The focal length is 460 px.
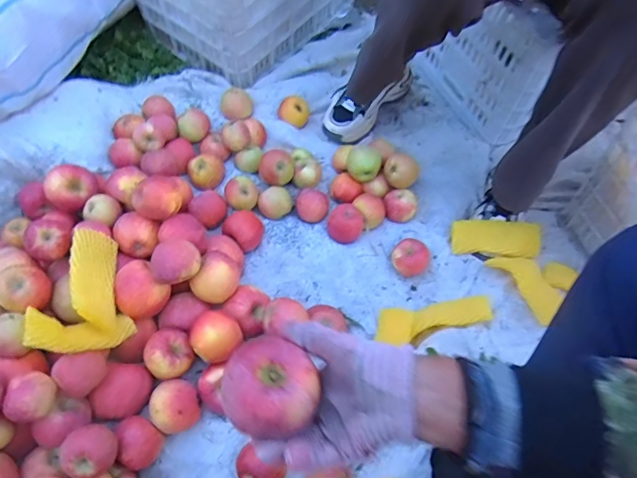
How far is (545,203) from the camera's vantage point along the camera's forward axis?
1.01 metres

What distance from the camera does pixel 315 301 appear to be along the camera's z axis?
79.3 centimetres

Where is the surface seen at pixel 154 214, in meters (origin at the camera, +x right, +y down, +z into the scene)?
(-0.255, -0.037, 0.716)

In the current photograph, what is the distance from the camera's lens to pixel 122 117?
37.09 inches

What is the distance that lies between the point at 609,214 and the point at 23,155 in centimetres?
103.1

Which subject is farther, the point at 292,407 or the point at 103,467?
the point at 103,467

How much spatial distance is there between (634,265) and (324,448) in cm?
30.7

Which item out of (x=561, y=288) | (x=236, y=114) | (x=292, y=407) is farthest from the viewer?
(x=236, y=114)

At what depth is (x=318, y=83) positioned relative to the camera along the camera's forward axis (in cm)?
111.0

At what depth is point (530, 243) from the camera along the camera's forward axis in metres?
0.84

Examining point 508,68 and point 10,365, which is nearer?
point 10,365

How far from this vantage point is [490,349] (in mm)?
667

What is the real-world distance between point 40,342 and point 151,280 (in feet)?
0.54

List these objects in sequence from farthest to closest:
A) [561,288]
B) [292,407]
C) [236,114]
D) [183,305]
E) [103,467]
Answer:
[236,114]
[561,288]
[183,305]
[103,467]
[292,407]

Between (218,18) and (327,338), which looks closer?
(327,338)

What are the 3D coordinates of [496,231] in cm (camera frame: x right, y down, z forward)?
(32.7, -1.4, 84.7)

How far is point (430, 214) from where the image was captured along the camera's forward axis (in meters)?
0.91

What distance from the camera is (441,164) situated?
3.296 feet

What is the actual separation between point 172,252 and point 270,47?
2.163 ft

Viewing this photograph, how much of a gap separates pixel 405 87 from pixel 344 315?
0.59m

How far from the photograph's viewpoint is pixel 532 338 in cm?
70.4

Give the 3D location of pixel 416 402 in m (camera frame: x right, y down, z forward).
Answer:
(0.071, 0.118, 0.333)

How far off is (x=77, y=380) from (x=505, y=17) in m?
0.97
